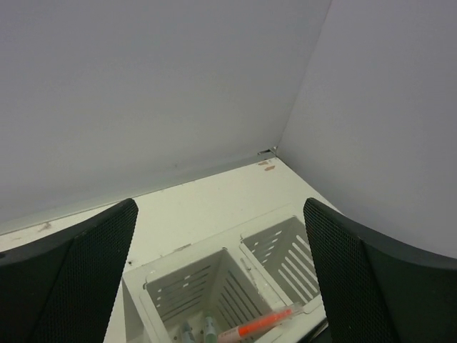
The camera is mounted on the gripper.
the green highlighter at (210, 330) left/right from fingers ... 1.0cm to the left.
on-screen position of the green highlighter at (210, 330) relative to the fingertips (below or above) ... Below.
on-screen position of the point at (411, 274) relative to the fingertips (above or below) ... Below.
